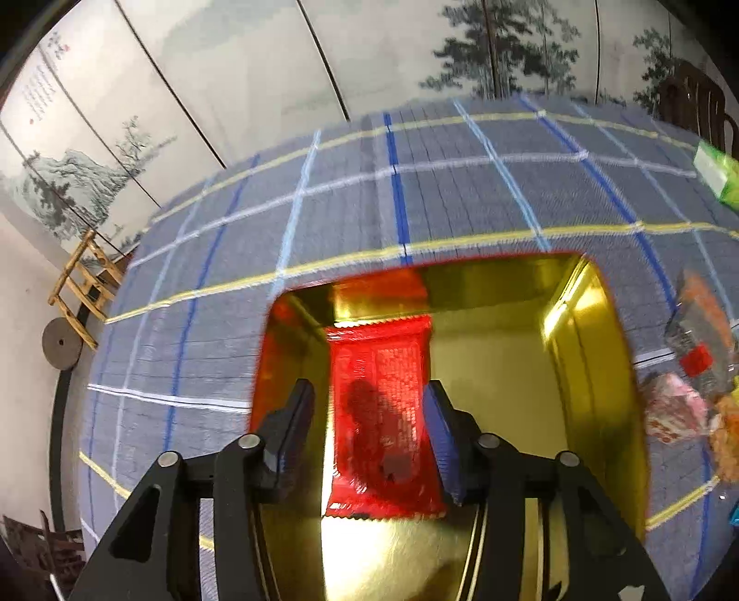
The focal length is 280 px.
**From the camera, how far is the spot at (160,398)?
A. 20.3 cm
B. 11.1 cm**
A.

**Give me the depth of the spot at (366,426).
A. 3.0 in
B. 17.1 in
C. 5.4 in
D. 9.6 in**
C.

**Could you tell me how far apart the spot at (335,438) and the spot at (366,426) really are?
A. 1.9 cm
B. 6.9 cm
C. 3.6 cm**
A.

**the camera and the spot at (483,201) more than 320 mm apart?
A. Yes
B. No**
B.

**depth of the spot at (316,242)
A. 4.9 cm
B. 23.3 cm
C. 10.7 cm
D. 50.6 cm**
B.

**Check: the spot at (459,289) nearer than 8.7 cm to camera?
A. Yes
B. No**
B.

